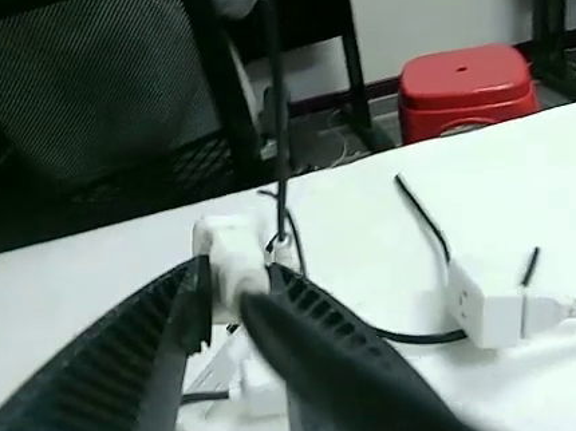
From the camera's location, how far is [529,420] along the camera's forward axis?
0.280 m

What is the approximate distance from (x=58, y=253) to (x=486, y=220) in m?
0.309

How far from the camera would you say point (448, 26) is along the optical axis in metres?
1.622

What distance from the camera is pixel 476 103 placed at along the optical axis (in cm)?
99.5

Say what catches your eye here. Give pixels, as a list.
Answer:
- white plug (224, 240)

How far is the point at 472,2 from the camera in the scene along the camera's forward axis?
1588 millimetres

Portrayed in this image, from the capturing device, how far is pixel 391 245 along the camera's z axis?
391 millimetres

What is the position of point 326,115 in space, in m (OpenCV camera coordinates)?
(0.099, -0.258, 1.572)

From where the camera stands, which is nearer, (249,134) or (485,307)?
(485,307)

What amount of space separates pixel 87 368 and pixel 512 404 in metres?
0.241

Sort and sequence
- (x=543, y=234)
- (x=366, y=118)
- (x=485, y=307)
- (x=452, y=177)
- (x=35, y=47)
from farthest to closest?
(x=366, y=118) → (x=35, y=47) → (x=452, y=177) → (x=543, y=234) → (x=485, y=307)

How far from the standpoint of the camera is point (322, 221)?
426mm

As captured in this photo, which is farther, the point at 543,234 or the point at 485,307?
the point at 543,234

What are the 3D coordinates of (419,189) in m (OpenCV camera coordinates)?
(0.092, -0.019, 0.432)

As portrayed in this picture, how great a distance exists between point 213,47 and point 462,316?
0.406 metres

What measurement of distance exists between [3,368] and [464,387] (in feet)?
0.872

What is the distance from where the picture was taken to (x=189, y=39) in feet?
2.017

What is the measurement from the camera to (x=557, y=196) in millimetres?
399
